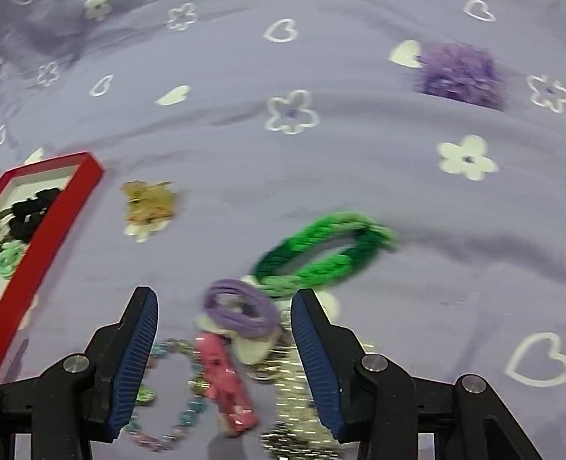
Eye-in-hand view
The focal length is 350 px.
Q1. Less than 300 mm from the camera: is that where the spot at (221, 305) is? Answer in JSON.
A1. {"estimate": true}

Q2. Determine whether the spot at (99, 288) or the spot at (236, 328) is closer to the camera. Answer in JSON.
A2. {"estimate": "spot at (236, 328)"}

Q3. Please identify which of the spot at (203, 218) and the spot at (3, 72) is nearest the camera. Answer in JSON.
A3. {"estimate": "spot at (203, 218)"}

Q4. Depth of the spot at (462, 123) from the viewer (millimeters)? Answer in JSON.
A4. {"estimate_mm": 228}

